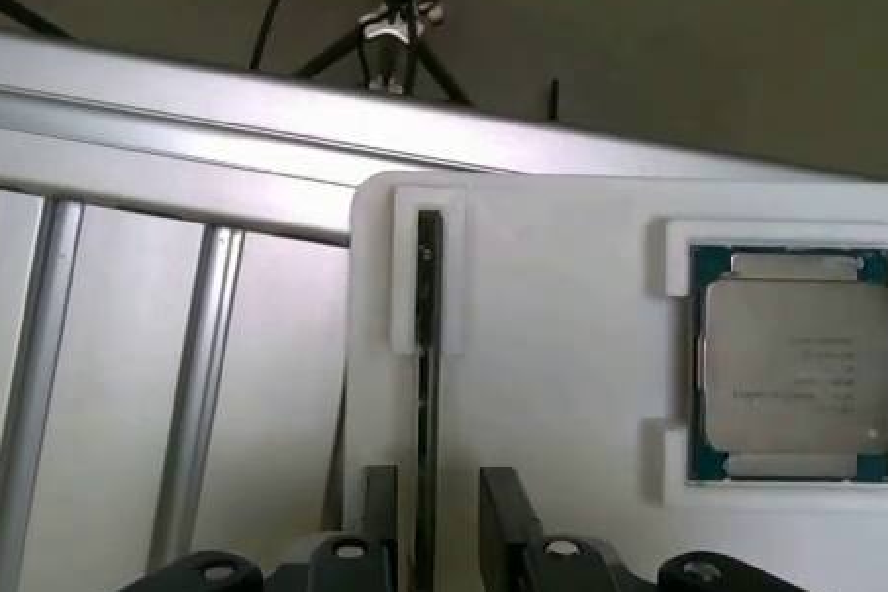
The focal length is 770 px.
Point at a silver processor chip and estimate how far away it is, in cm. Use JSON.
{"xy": [792, 375], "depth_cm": 16.8}
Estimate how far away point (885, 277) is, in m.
0.171
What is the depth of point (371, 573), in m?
0.096
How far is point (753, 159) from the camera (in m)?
0.193
